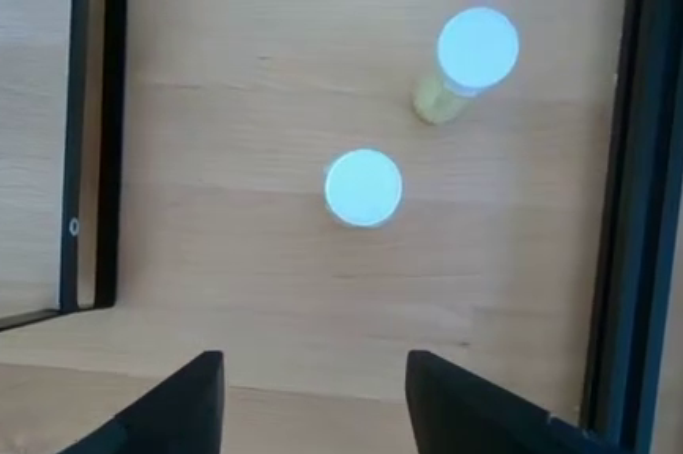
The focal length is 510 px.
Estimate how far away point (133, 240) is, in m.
0.248
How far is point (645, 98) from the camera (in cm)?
20.0
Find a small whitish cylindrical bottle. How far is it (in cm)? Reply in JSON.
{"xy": [477, 41], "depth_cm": 16.7}
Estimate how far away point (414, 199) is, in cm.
23.0
